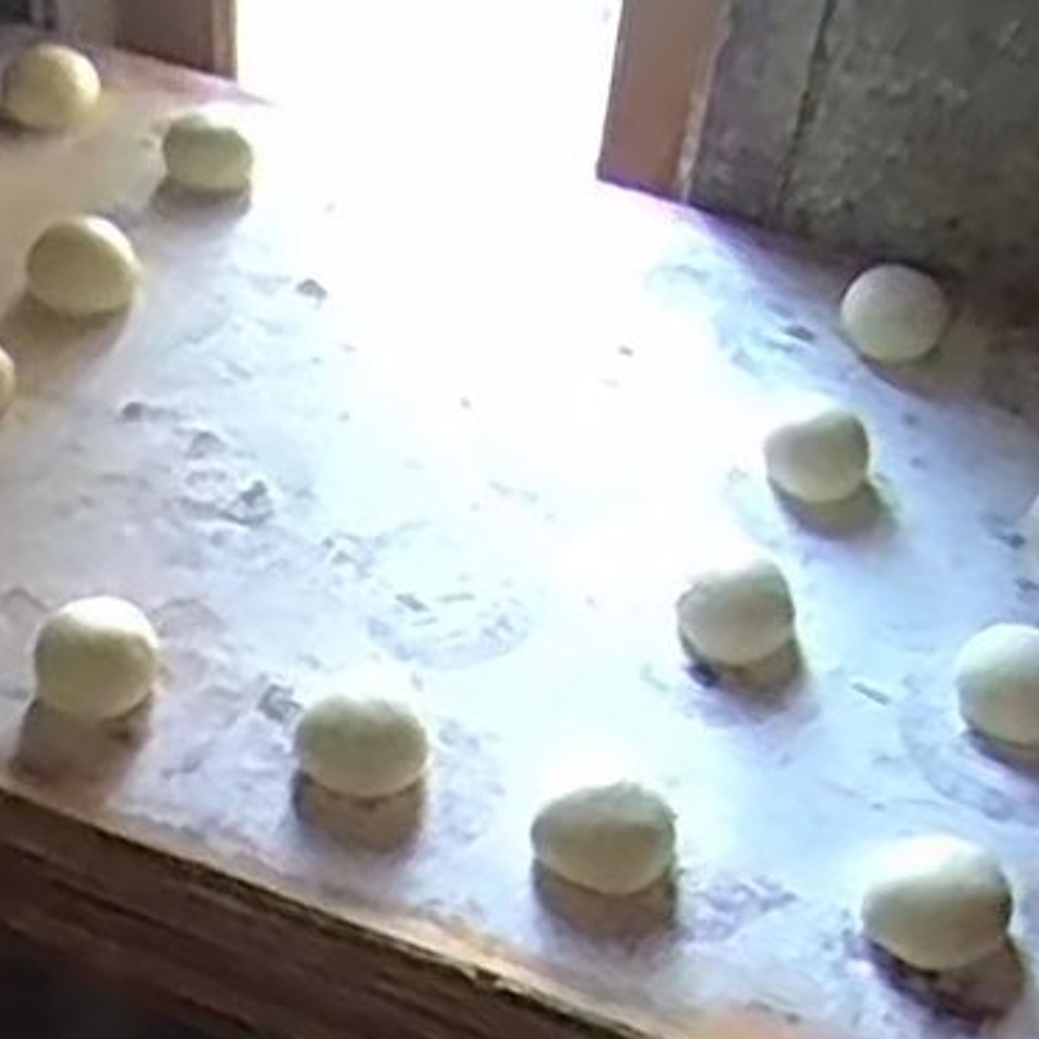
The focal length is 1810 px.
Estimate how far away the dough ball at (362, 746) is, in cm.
58.0
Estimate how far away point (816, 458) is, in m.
0.679
